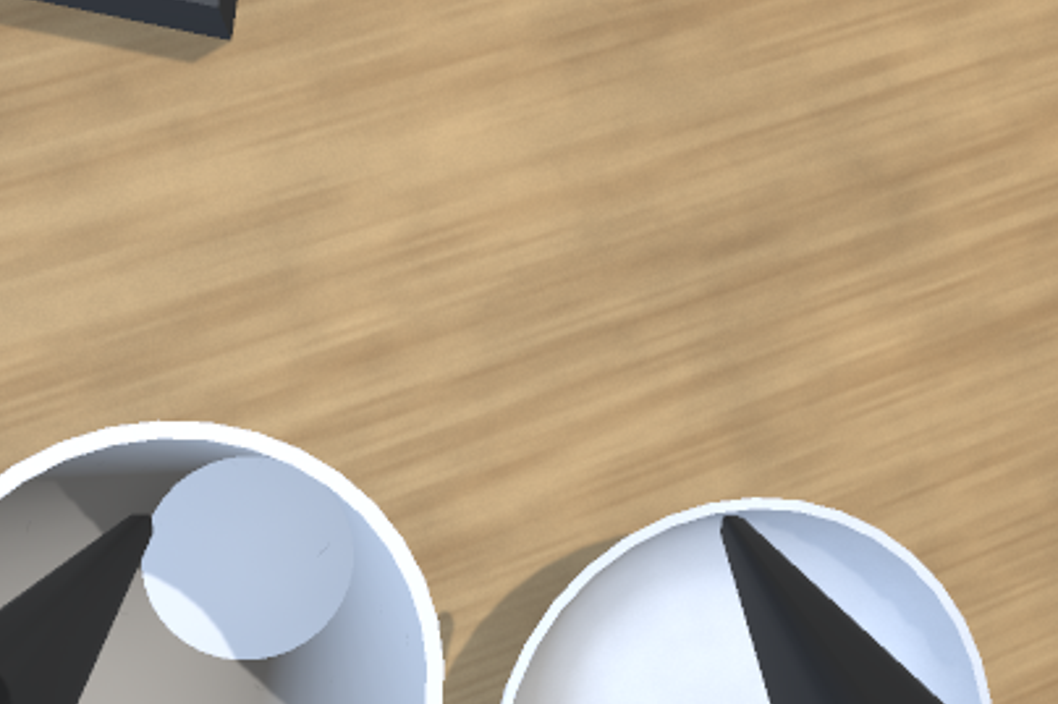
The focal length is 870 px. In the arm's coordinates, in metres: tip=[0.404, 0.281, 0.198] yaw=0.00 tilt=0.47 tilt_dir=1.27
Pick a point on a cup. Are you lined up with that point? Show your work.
Cup: pixel (208, 647)
Spot straight below the gripper: (408, 461)
Offset right in the image ≈ -0.056 m
Offset up in the image ≈ -0.051 m
Image right, in the arm's axes = (cos(yaw), sin(yaw)) = (cos(0.00), sin(0.00)) = (1.000, 0.000)
Image up, in the arm's axes = (-sin(yaw), cos(yaw)) = (0.000, 1.000)
Move = offset right * image right + offset up * image up = -0.056 * (1.000, 0.000) + (-0.051) * (0.000, 1.000) = (-0.056, -0.051) m
New position = tip + move = (0.404, 0.281) + (-0.056, -0.051) = (0.348, 0.230) m
Distance to move = sqrt((-0.056)^2 + (-0.051)^2) = 0.076 m
Lined up (within 0.02 m)? 0.076 >= 0.02, so no
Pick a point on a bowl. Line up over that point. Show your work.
Bowl: pixel (684, 694)
Spot straight below the gripper: (408, 461)
Offset right in the image ≈ 0.084 m
Offset up in the image ≈ -0.072 m
Image right, in the arm's axes = (cos(yaw), sin(yaw)) = (cos(0.00), sin(0.00)) = (1.000, 0.000)
Image up, in the arm's axes = (-sin(yaw), cos(yaw)) = (0.000, 1.000)
Move = offset right * image right + offset up * image up = 0.084 * (1.000, 0.000) + (-0.072) * (0.000, 1.000) = (0.084, -0.072) m
New position = tip + move = (0.404, 0.281) + (0.084, -0.072) = (0.488, 0.209) m
Distance to move = sqrt(0.084^2 + (-0.072)^2) = 0.111 m
Already lined up (within 0.02 m)? 0.111 >= 0.02, so no
